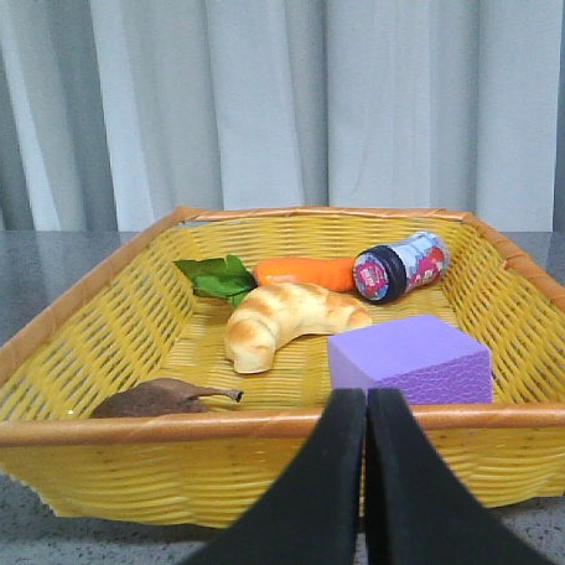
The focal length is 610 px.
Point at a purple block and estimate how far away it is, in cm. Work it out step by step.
Pixel: (420, 356)
Opposite edges: (330, 362), (490, 358)
Span in pixels = √((490 - 330)² + (362 - 358)²) = 160 px
True span ≈ 7.8 cm
Depth = focal length · true span / span in pixels = 610 · 7.8 / 160 = 29.7 cm
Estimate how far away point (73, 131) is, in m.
0.733
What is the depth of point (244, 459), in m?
0.227
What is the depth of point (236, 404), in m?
0.350
